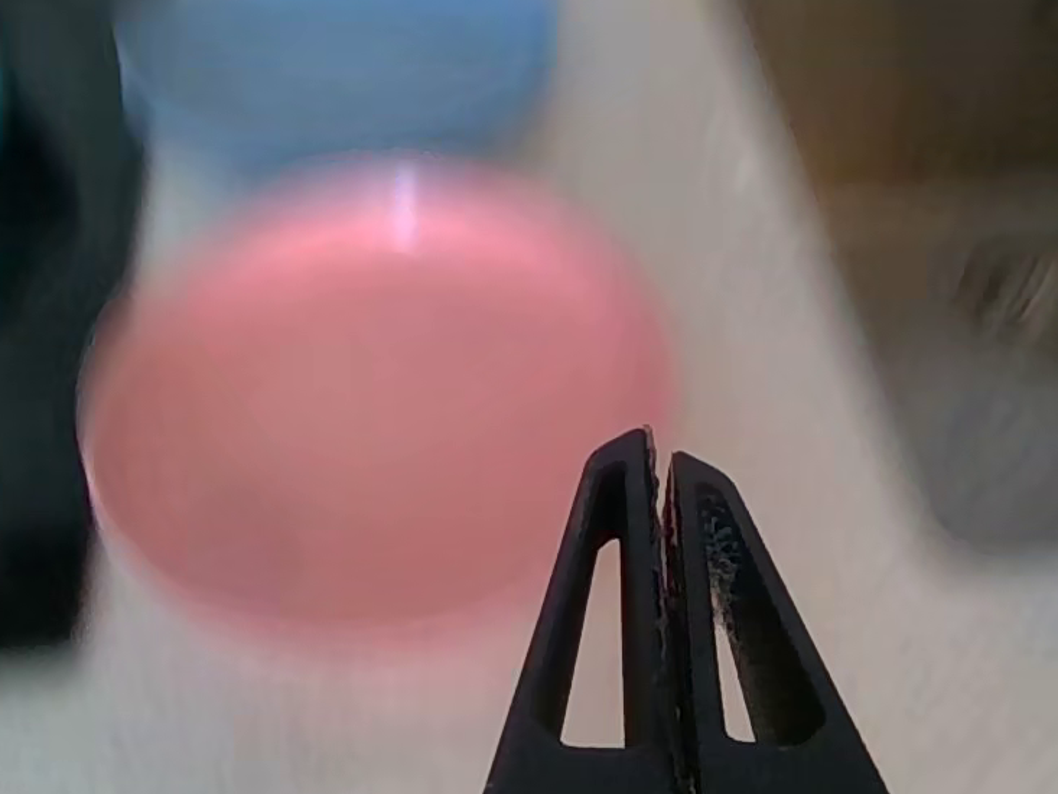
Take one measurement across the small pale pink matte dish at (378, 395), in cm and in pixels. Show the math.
Physical size: about 21.0 cm
Edges: (85, 461), (663, 333)
Apparent size = sqrt((663 - 85)^2 + (461 - 333)^2) = 592 px
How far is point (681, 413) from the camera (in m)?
0.358
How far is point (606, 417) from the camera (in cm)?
34.9
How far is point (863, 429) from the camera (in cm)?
35.4
